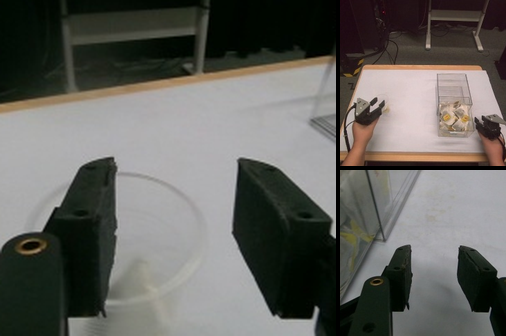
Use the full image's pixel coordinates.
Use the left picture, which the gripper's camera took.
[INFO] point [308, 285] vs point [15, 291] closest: point [15, 291]
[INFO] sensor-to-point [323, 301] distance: 3 inches
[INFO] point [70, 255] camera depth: 3 inches
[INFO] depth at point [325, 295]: 3 inches
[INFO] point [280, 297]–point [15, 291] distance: 2 inches
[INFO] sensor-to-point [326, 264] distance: 3 inches
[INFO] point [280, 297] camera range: 3 inches
